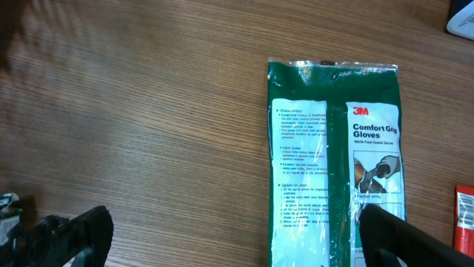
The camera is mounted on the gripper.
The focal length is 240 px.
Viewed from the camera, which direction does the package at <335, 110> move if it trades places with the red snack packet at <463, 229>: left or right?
Right
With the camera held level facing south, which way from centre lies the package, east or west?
West
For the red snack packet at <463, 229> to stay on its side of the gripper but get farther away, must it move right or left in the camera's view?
Right
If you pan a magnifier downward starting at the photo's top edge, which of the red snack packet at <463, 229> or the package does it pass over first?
The package
